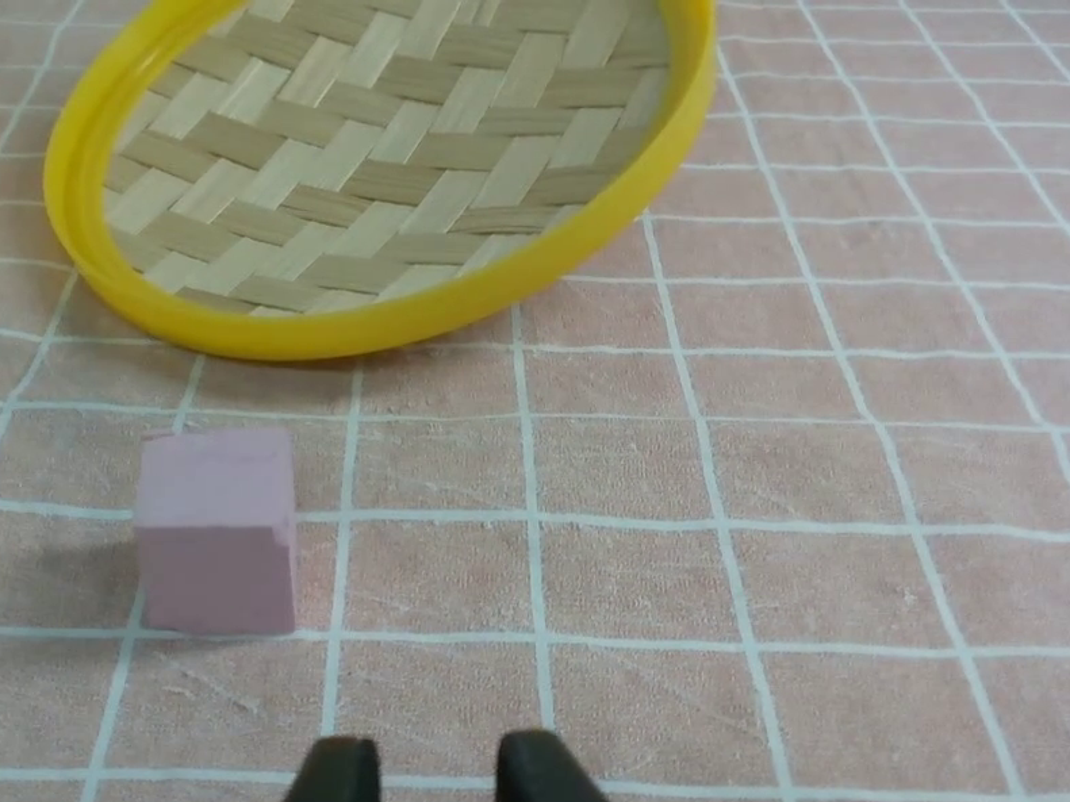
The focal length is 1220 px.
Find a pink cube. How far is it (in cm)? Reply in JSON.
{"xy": [217, 518], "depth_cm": 26.5}
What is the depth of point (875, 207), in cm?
43.1
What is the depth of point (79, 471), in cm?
32.9
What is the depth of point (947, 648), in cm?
28.1
